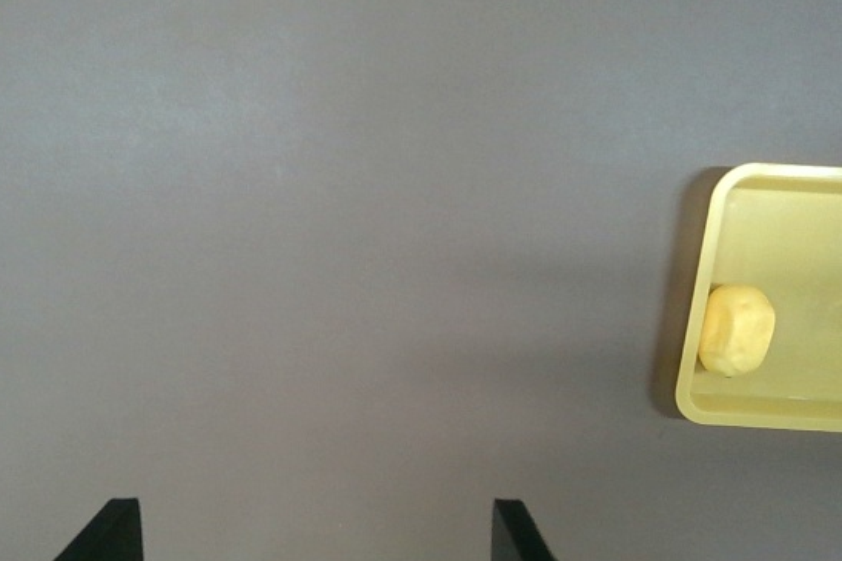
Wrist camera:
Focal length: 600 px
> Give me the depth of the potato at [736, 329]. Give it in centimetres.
57
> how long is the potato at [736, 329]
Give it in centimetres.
9
